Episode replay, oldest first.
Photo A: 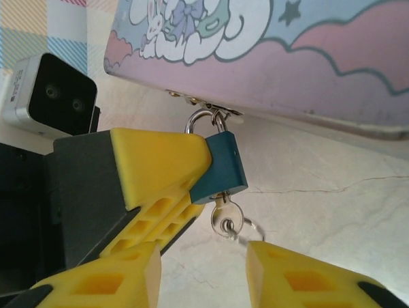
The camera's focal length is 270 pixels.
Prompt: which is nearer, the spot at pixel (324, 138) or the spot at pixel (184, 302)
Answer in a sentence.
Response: Of the spot at pixel (324, 138) and the spot at pixel (184, 302), the one in front from the camera's view is the spot at pixel (324, 138).

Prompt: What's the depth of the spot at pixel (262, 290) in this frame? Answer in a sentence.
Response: The distance between the lens and the spot at pixel (262, 290) is 7.3 cm.

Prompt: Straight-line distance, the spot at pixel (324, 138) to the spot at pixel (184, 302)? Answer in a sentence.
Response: As the crow flies, the spot at pixel (324, 138) to the spot at pixel (184, 302) is 23.6 cm.

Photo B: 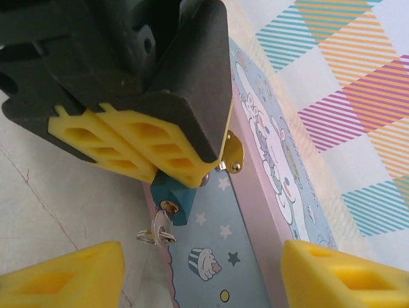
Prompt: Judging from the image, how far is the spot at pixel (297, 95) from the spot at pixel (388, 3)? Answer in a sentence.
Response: The actual distance between the spot at pixel (297, 95) and the spot at pixel (388, 3) is close to 18.6 cm.

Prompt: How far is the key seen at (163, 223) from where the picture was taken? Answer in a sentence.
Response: In camera coordinates, the key seen at (163, 223) has a depth of 10.6 cm.

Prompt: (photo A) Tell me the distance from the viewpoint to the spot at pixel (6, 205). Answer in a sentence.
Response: From where the picture was taken, the spot at pixel (6, 205) is about 10.7 cm away.

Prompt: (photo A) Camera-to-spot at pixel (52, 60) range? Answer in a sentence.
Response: The spot at pixel (52, 60) lies at roughly 14.6 cm from the camera.

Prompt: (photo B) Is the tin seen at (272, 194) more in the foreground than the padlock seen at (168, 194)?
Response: no

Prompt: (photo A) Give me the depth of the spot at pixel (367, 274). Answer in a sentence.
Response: The camera is separated from the spot at pixel (367, 274) by 13.8 cm.

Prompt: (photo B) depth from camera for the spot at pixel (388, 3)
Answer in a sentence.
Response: Judging by eye, the spot at pixel (388, 3) is 40.6 cm from the camera.

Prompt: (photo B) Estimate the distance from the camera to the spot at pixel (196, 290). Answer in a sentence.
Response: The range from the camera to the spot at pixel (196, 290) is 13.4 cm.

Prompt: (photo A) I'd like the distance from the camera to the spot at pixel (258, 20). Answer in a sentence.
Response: The camera sees the spot at pixel (258, 20) at a depth of 6.7 cm.

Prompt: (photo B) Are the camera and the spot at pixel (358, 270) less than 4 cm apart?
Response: no

